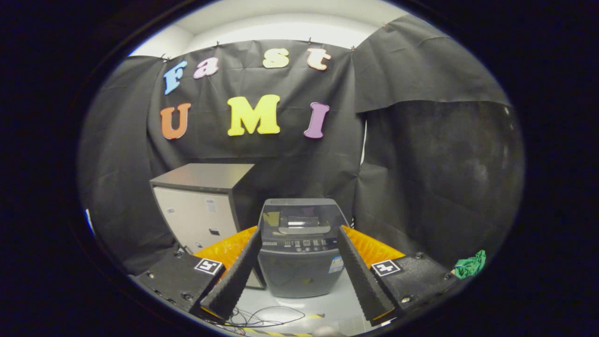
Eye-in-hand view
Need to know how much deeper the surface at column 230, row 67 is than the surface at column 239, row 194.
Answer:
around 5.5 inches
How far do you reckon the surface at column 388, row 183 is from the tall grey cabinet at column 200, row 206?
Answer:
around 34.6 inches
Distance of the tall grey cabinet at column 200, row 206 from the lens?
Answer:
around 15.5 inches
